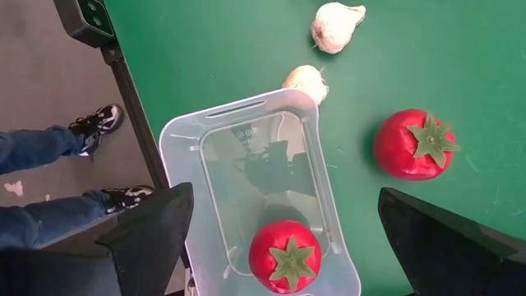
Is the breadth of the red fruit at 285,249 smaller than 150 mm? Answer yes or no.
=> yes
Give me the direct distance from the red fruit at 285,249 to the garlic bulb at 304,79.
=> 163 mm
